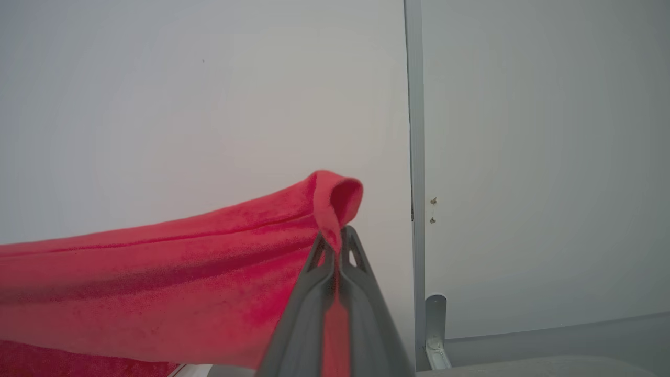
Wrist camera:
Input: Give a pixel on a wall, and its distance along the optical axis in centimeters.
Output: (209, 105), 39.5 centimeters
